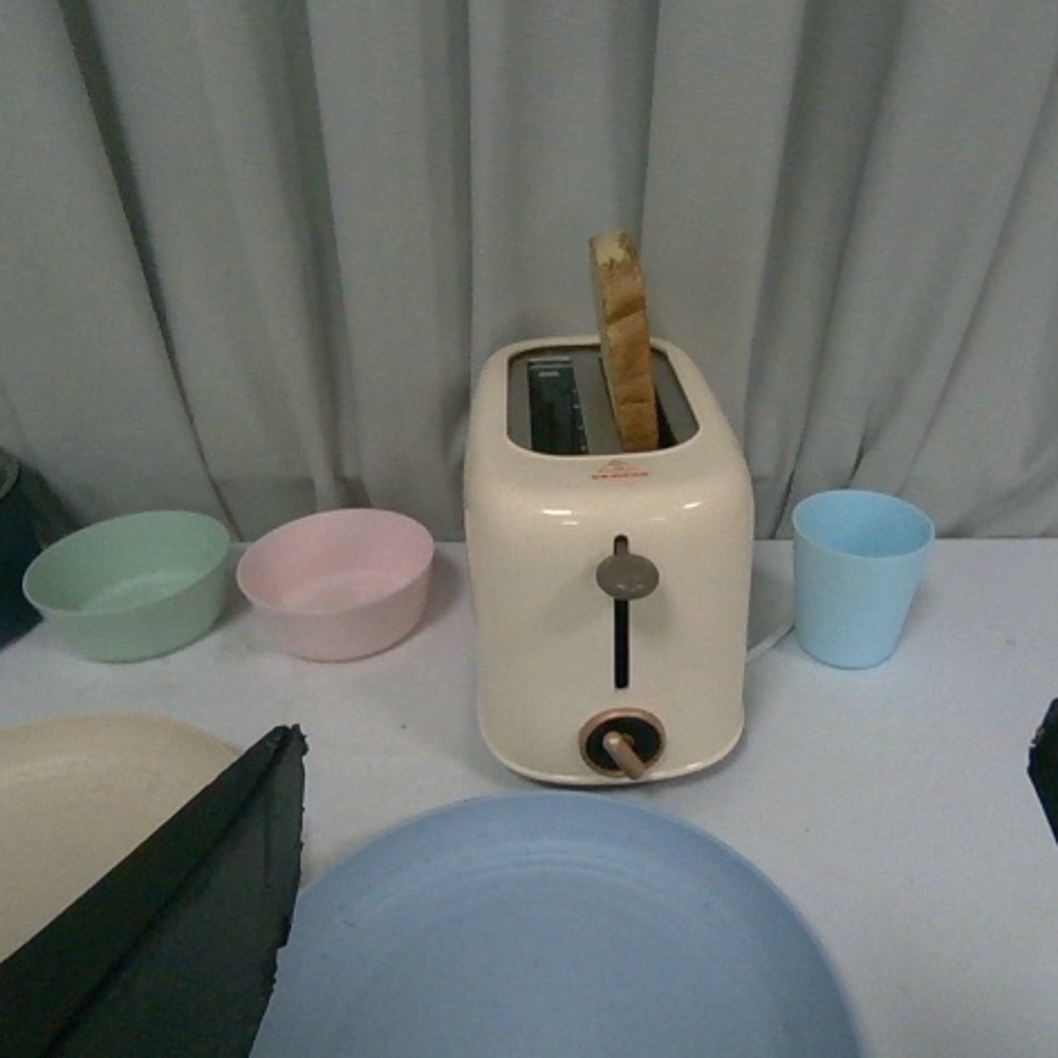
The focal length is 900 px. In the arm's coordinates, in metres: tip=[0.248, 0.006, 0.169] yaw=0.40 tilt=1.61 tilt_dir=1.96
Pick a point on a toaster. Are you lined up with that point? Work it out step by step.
Toaster: at (608, 554)
Where the gripper would land, going straight down: below the image
Gap right in the image ≈ 0.008 m
Gap up in the image ≈ 0.234 m
Image right, in the arm's axes = (cos(yaw), sin(yaw)) = (cos(0.40), sin(0.40)) = (0.921, 0.389)
Image up, in the arm's axes = (-sin(yaw), cos(yaw)) = (-0.389, 0.921)
Move = gap right · image right + gap up · image up = 0.008 · (0.921, 0.389) + 0.234 · (-0.389, 0.921) = (-0.084, 0.219) m
New position = tip + move = (0.248, 0.006) + (-0.084, 0.219) = (0.164, 0.225) m
Length of the move = √((-0.084)² + 0.219²) = 0.235 m
Lined up (within 0.02 m)? 0.235 ≥ 0.02, so no
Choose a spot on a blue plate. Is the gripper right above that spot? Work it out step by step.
Blue plate: at (539, 924)
Where the gripper would land, going straight down: below the image
Gap right in the image ≈ -0.024 m
Gap up in the image ≈ 0.169 m
Image right, in the arm's axes = (cos(yaw), sin(yaw)) = (cos(0.40), sin(0.40)) = (0.921, 0.389)
Image up, in the arm's axes = (-sin(yaw), cos(yaw)) = (-0.389, 0.921)
Move = gap right · image right + gap up · image up = -0.024 · (0.921, 0.389) + 0.169 · (-0.389, 0.921) = (-0.088, 0.146) m
New position = tip + move = (0.248, 0.006) + (-0.088, 0.146) = (0.160, 0.152) m
Length of the move = √((-0.088)² + 0.146²) = 0.170 m
Lined up (within 0.02 m)? 0.170 ≥ 0.02, so no
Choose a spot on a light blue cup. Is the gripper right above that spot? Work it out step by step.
Light blue cup: at (852, 610)
Where the gripper would land, going straight down: below the image
Gap right in the image ≈ 0.144 m
Gap up in the image ≈ 0.328 m
Image right, in the arm's axes = (cos(yaw), sin(yaw)) = (cos(0.40), sin(0.40)) = (0.921, 0.389)
Image up, in the arm's axes = (-sin(yaw), cos(yaw)) = (-0.389, 0.921)
Move = gap right · image right + gap up · image up = 0.144 · (0.921, 0.389) + 0.328 · (-0.389, 0.921) = (0.005, 0.358) m
New position = tip + move = (0.248, 0.006) + (0.005, 0.358) = (0.253, 0.364) m
Length of the move = √(0.005² + 0.358²) = 0.358 m
Lined up (within 0.02 m)? 0.358 ≥ 0.02, so no
